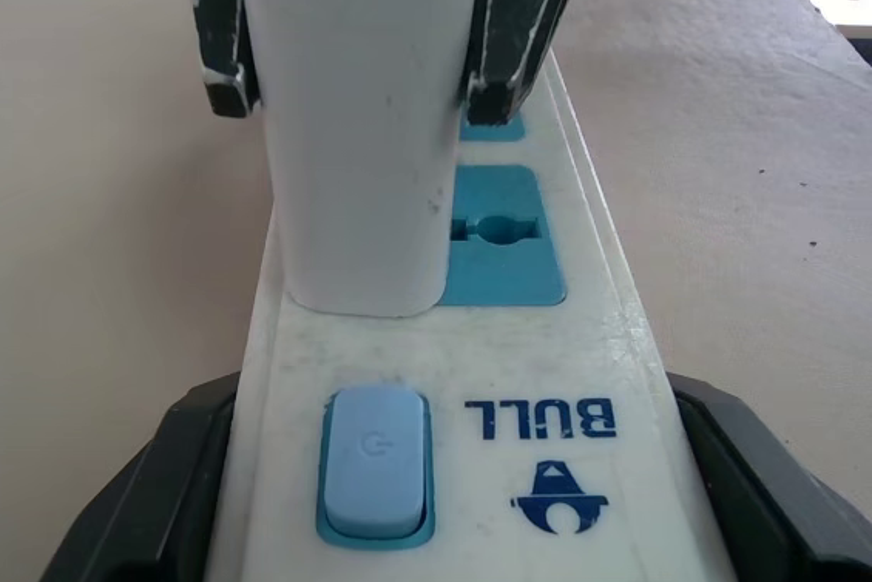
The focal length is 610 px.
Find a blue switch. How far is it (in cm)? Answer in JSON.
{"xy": [374, 468], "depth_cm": 6.9}
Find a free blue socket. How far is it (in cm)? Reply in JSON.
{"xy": [503, 236], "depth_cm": 10.3}
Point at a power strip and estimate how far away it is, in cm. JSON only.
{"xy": [469, 482], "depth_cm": 7.1}
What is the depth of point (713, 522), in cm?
6.8
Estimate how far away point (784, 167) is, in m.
0.165
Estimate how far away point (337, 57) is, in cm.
6.1
